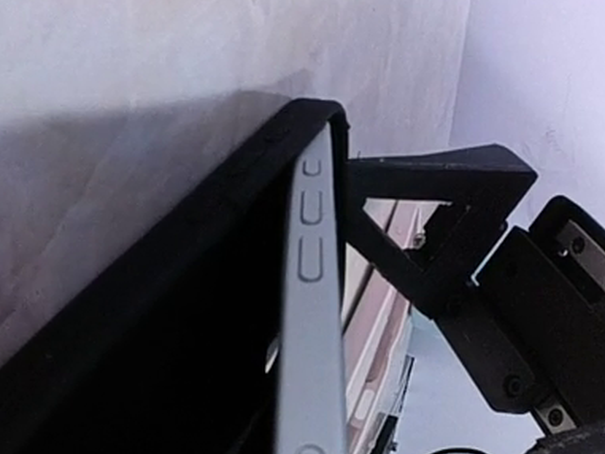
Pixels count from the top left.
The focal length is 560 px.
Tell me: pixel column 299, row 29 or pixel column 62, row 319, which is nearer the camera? Pixel column 62, row 319
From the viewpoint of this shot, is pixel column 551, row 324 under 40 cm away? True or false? True
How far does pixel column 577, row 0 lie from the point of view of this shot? About 51.8 cm
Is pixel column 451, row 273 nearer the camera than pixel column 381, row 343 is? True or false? True
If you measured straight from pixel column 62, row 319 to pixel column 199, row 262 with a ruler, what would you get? About 2.3 cm
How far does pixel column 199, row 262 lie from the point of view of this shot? About 8.3 cm
